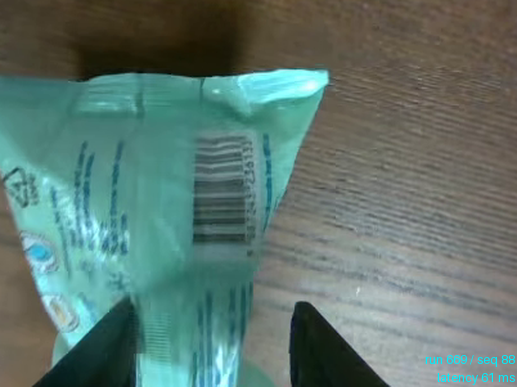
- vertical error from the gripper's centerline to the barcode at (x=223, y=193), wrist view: up by 0.031 m
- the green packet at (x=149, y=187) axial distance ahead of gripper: 0.005 m
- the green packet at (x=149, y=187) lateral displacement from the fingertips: left by 0.012 m
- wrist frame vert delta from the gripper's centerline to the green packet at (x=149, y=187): up by 0.032 m
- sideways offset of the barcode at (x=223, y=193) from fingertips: right by 0.003 m
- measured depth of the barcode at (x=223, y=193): 0.086 m
